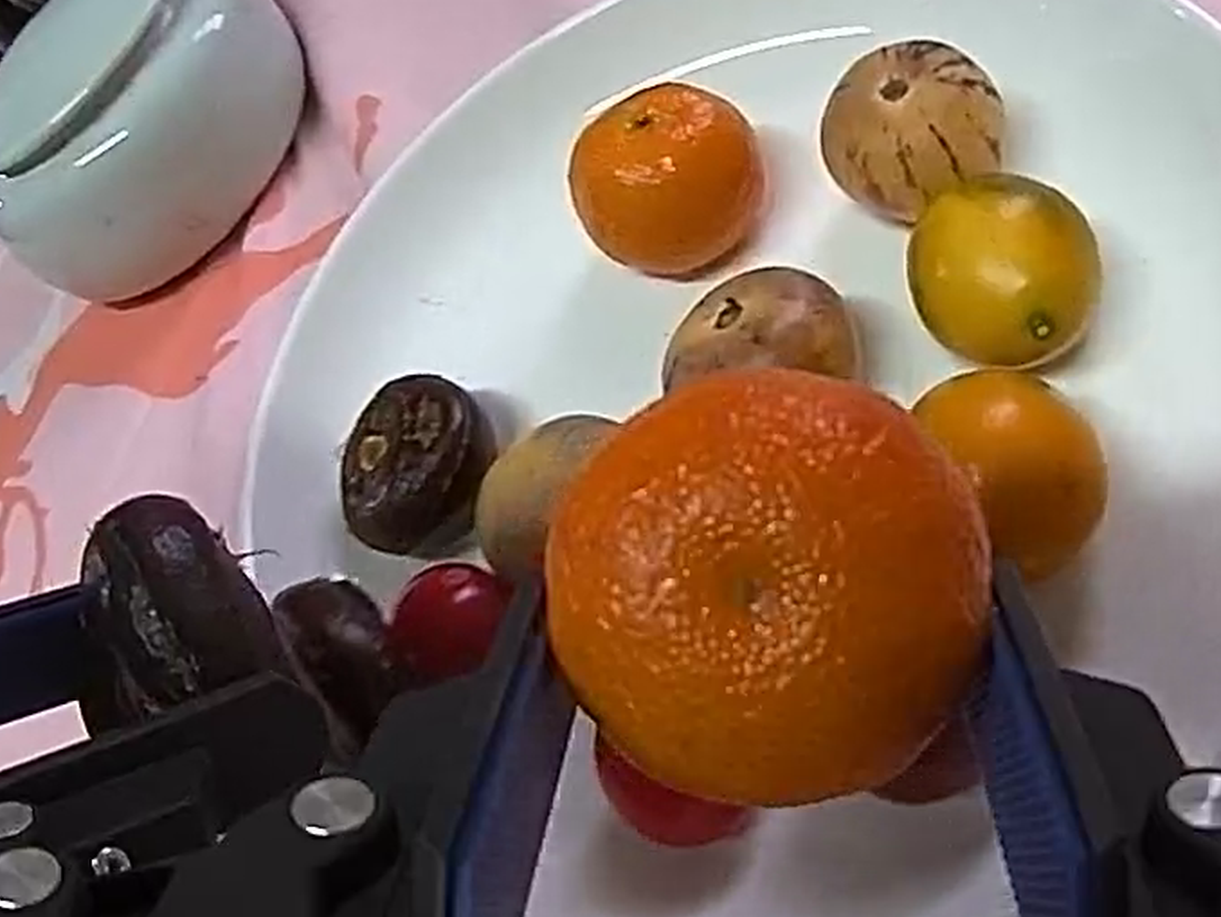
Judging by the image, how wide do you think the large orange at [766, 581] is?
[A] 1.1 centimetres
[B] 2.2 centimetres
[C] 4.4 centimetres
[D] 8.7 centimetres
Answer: C
